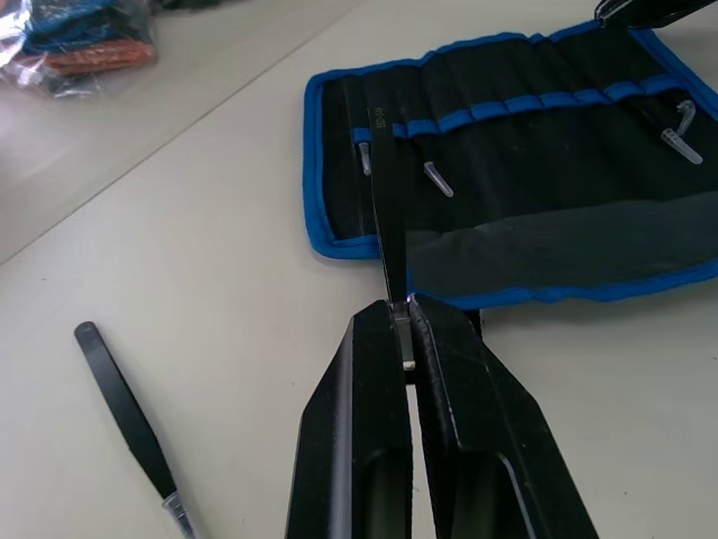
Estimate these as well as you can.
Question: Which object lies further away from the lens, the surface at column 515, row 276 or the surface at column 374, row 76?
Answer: surface at column 374, row 76

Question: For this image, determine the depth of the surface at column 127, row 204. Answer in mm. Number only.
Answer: 243

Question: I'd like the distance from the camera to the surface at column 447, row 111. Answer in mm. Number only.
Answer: 248

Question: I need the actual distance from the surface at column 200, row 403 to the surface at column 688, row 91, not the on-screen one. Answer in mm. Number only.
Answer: 283

